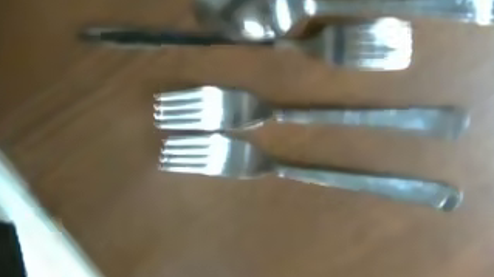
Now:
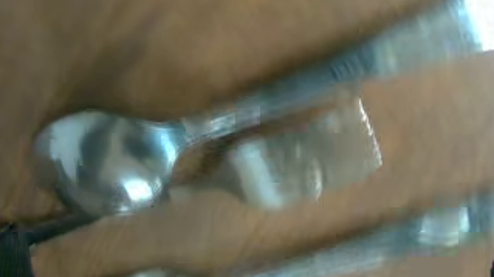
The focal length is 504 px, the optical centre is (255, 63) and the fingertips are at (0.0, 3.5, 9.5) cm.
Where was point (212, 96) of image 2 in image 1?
out of view
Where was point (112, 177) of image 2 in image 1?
[243, 19]
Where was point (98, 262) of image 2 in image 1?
[203, 72]
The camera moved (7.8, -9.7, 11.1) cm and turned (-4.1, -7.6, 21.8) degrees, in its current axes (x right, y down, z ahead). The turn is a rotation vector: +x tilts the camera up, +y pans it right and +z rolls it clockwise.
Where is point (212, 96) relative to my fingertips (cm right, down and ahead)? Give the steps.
Same point in image 1: out of view, so can't triangulate
Depth ≈ 18.9 cm
Right of the camera = (x - centre x) · depth / focal length = (212 - 255) · 18.9 / 504 = -1.6 cm
Down from the camera = (y - centre y) · depth / focal length = (96 - 63) · 18.9 / 504 = 1.2 cm
Offset = (right, down, depth) - fingertips = (-1.6, 1.2, 18.9) - (0.0, 3.5, 9.5) = (-1.6, -2.3, 9.4) cm
Would closing now pinch that exact spot? no
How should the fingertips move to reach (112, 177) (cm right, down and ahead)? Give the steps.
Same point in image 1: (243, 19)
Lens distortion: small
With the camera's turn undone = (243, 19) rotated by (4.1, 7.6, -21.8) degrees = (286, -22)
Shift in y = -22 - 177 = -199 px
Pixels from centre = -22 - 63 = -85 px
Depth = (focal length · move down - pixels from centre · move ahead) / shift = (504 · (-9.7) - (-85) · 11.1) / (-199) = (-4888.8 - (-943.5)) / (-199) = -3945.3 / (-199) = 19.8 cm
Right of the camera = (x - centre x) · depth / focal length = (112 - 255) · 19.8 / 504 = -5.6 cm
Down from the camera = (y - centre y) · depth / focal length = (177 - 63) · 19.8 / 504 = 4.5 cm
Offset = (right, down, depth) - fingertips = (-5.6, 4.5, 19.8) - (0.0, 3.5, 9.5) = (-5.6, 1.0, 10.3) cm
Would closing now pinch that exact spot? no
